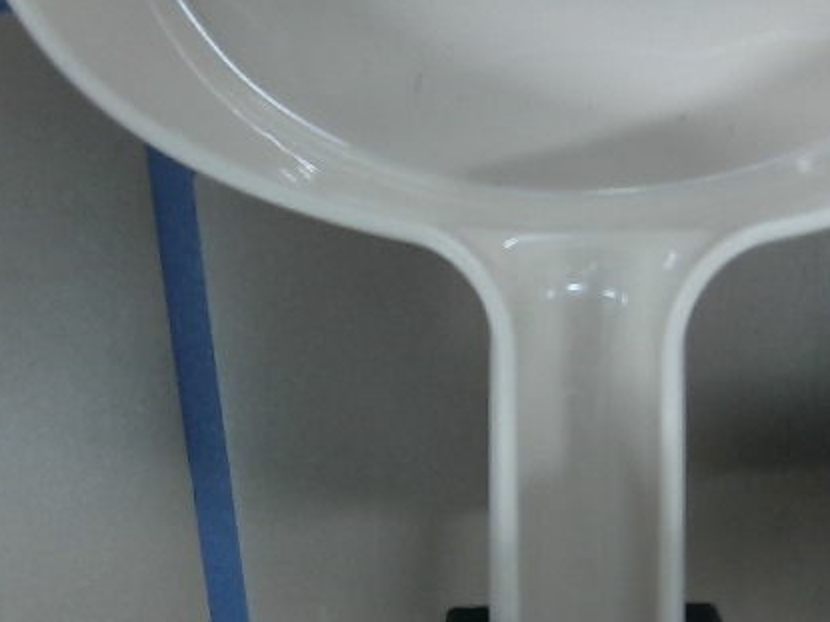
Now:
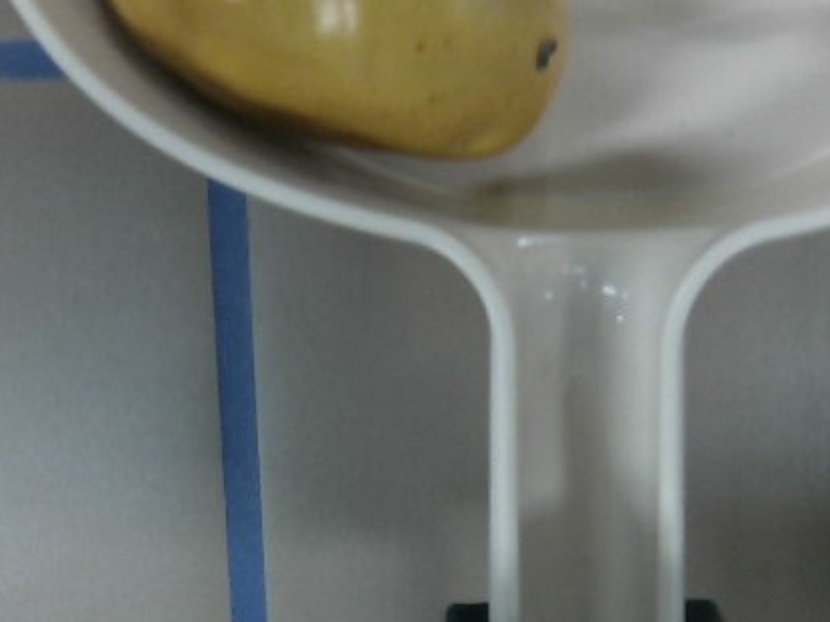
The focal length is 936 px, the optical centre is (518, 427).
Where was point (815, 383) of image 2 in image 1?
[825, 322]
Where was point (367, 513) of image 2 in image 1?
[346, 487]
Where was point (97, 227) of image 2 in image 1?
[25, 189]
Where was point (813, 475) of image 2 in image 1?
[825, 422]
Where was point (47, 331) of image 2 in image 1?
out of view
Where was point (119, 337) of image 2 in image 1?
[60, 310]
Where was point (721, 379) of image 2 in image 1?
[723, 323]
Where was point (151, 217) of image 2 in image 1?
[84, 175]
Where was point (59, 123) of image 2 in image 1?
out of view
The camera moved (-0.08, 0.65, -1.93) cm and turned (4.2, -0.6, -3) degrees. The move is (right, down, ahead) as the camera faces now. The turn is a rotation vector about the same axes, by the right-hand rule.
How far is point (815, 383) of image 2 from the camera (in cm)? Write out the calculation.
Same point in image 1: (825, 322)
Lens distortion: small
With the camera's turn undone = (825, 322) rotated by (-4.2, 0.6, 3) degrees = (838, 407)
Shift in y = 407 - 383 = 24 px
Pixels from centre = 407 - 427 = -20 px
Depth = (focal length * move down - pixels from centre * move ahead) / shift = (936 * 0.65 - (-20) * (-1.93)) / 24 = (608.4 - 38.6) / 24 = 569.8 / 24 = 23.7 cm
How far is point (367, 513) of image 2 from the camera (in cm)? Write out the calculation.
Same point in image 1: (346, 487)
Lens distortion: small
With the camera's turn undone = (346, 487) rotated by (-4.2, 0.6, 3) degrees = (350, 547)
Shift in y = 547 - 513 = 34 px
Pixels from centre = 547 - 427 = 120 px
Depth = (focal length * move down - pixels from centre * move ahead) / shift = (936 * 0.65 - 120 * (-1.93)) / 34 = (608.4 - (-231.6)) / 34 = 840 / 34 = 24.7 cm
